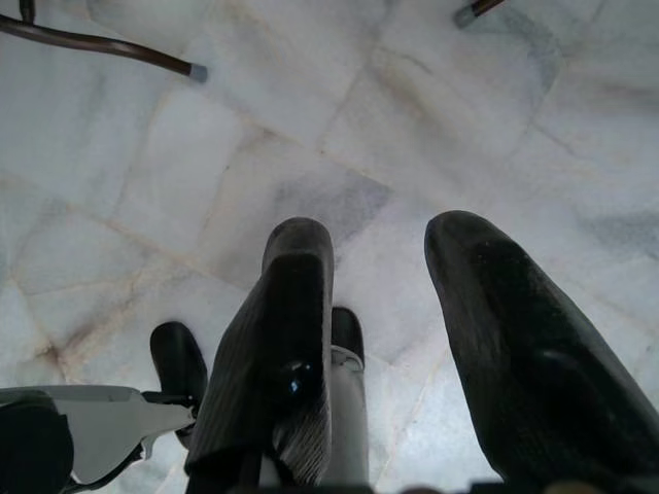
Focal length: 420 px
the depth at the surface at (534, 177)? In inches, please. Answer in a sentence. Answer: The depth of the surface at (534, 177) is 25.3 in.
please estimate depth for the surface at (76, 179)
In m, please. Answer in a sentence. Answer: Along the camera's viewing axis, the surface at (76, 179) is 0.678 m out.
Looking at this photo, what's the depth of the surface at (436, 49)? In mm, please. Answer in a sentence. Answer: The range from the camera to the surface at (436, 49) is 666 mm.
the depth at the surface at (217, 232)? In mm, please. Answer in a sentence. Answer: Seen from the camera, the surface at (217, 232) lies at a depth of 654 mm.
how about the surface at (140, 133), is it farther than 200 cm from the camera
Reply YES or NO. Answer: NO
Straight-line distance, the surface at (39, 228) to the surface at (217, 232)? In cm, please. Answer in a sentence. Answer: A string stretched from the surface at (39, 228) to the surface at (217, 232) would measure 29.9 cm.
